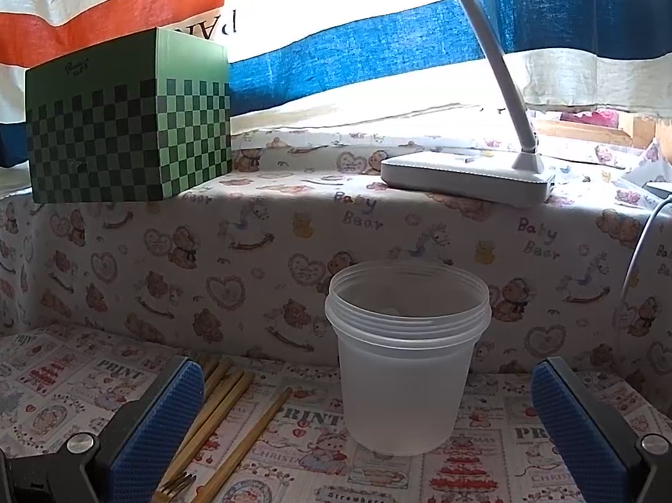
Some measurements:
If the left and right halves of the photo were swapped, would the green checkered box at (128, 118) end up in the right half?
yes
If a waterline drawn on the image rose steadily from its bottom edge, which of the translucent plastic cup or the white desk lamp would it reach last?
the white desk lamp
